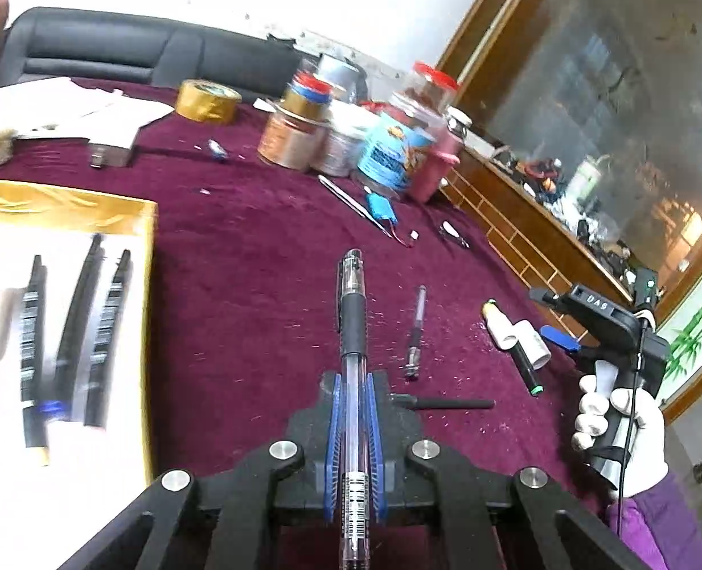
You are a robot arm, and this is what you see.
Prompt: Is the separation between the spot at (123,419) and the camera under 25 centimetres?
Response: yep

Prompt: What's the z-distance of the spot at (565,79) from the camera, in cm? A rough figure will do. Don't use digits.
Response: one hundred eight centimetres

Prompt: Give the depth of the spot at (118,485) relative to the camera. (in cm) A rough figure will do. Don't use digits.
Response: twelve centimetres

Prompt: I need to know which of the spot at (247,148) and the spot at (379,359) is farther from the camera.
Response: the spot at (247,148)

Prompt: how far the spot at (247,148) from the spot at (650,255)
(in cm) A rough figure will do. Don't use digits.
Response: one hundred sixteen centimetres

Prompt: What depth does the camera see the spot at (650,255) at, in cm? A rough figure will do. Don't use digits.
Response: eighty-one centimetres

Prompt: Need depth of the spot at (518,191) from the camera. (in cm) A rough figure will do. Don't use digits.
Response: one hundred five centimetres

